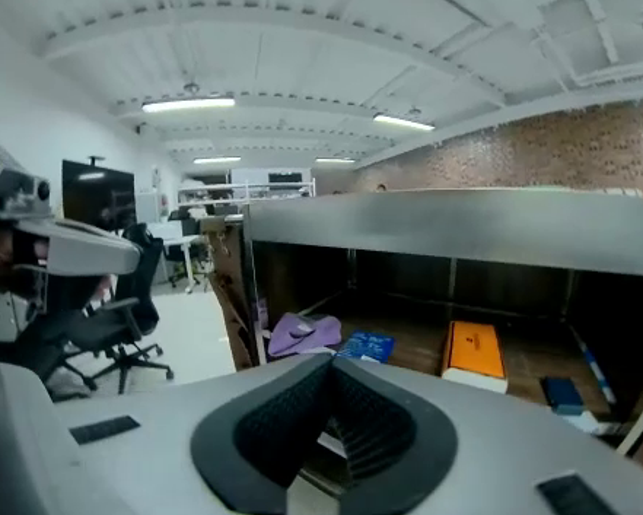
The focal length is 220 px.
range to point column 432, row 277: 65.7 centimeters
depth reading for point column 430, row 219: 23.8 centimeters
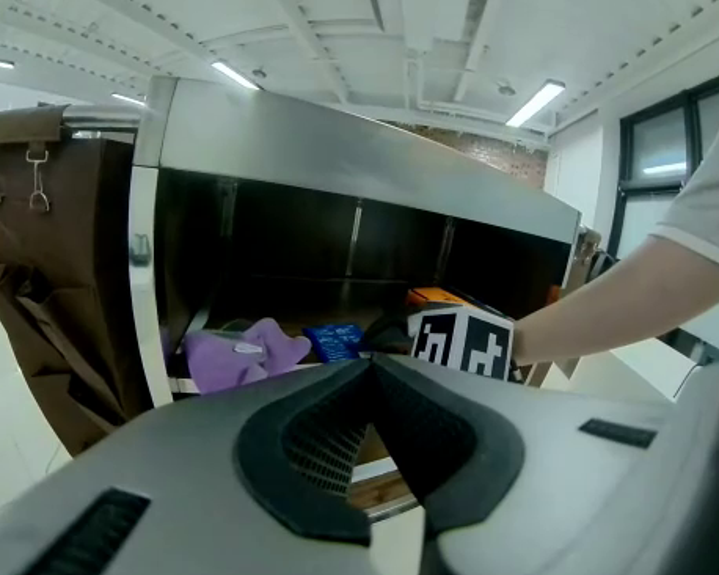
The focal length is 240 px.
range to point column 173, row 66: 209.2 centimeters
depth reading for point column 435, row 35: 122.3 centimeters
